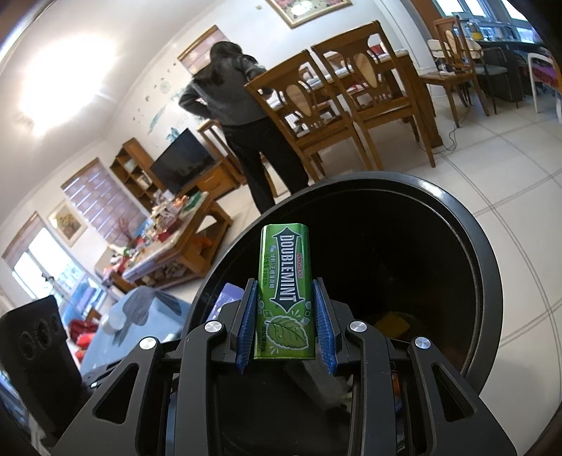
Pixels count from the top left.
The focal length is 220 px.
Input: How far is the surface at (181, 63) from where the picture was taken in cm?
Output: The surface at (181, 63) sits about 234cm away.
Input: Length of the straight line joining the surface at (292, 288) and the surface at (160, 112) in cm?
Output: Around 413cm.
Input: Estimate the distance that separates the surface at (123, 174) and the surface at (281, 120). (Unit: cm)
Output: Straight line: 394cm.
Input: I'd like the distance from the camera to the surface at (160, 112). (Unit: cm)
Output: Roughly 291cm.
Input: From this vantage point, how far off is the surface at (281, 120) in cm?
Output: 128cm or so.
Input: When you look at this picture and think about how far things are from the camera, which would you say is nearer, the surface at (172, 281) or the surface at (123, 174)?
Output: The surface at (172, 281), I think.
